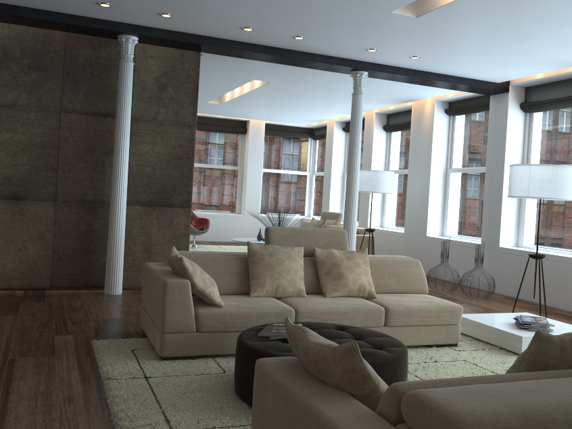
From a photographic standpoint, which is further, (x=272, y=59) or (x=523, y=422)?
(x=272, y=59)

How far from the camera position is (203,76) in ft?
30.4

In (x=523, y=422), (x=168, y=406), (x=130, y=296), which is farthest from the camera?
(x=130, y=296)

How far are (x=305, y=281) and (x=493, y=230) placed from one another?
452cm

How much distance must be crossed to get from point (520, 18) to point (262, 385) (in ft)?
15.3

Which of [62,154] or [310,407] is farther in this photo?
[62,154]

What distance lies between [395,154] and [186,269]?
8.34 meters

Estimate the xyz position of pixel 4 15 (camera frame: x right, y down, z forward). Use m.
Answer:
(-2.89, -2.04, 6.16)

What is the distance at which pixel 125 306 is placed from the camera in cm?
614

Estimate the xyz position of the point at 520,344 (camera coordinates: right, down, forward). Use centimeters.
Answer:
(193, 107, 494)

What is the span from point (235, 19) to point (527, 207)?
16.5 feet

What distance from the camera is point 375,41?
6.61m

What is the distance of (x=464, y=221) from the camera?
980 cm

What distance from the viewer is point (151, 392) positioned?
3569 mm

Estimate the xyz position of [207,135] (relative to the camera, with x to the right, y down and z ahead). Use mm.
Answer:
(-1920, -1931, 14616)

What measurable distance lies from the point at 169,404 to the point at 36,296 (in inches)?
141

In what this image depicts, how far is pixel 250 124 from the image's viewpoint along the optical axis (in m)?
14.6

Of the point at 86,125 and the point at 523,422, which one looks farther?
the point at 86,125

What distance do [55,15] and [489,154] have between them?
611 cm

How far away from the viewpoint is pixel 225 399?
11.5ft

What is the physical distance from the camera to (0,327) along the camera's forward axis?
4970mm

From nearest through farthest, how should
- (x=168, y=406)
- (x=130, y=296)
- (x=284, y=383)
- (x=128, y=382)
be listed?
1. (x=284, y=383)
2. (x=168, y=406)
3. (x=128, y=382)
4. (x=130, y=296)

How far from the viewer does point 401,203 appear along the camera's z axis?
11587mm
